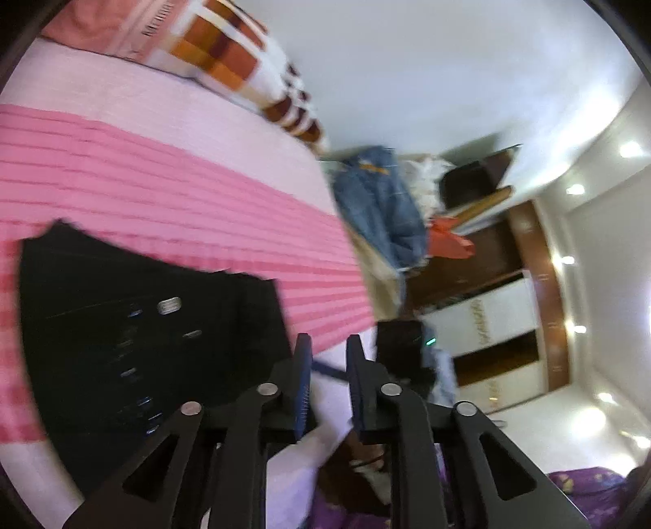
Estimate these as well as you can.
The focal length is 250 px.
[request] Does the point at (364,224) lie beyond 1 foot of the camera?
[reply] yes
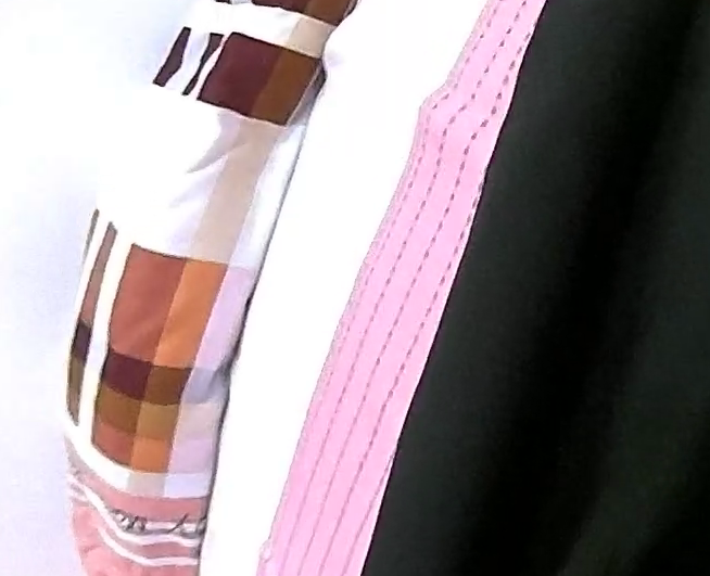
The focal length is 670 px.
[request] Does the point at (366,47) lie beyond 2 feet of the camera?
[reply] no
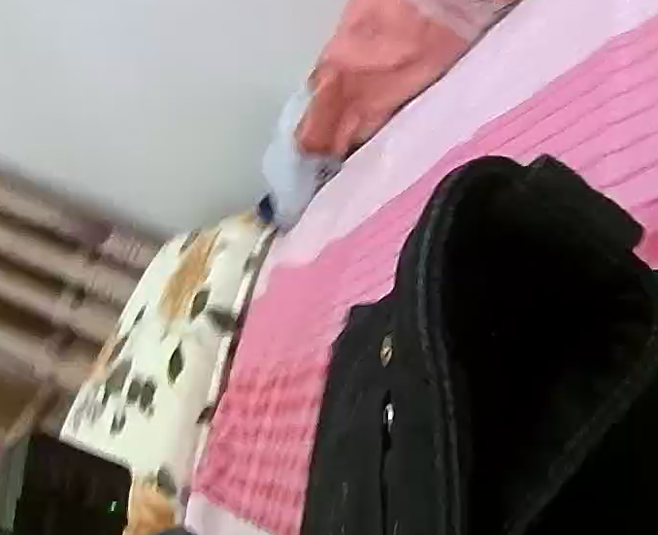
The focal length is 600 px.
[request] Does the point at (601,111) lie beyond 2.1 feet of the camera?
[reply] no
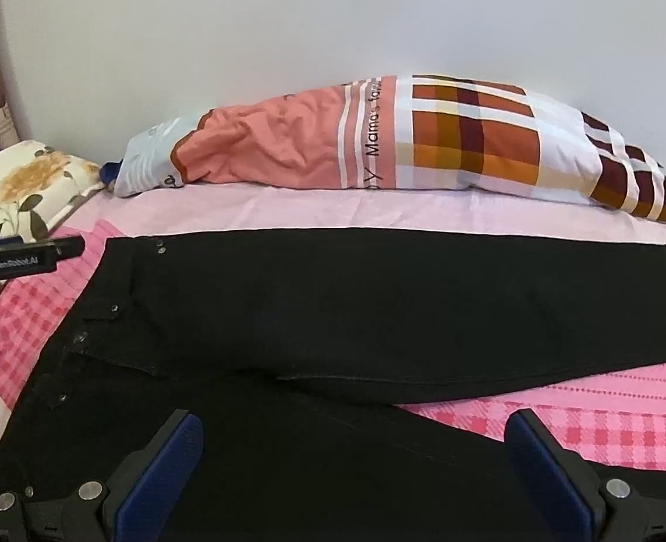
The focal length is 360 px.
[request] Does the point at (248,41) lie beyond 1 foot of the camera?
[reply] yes
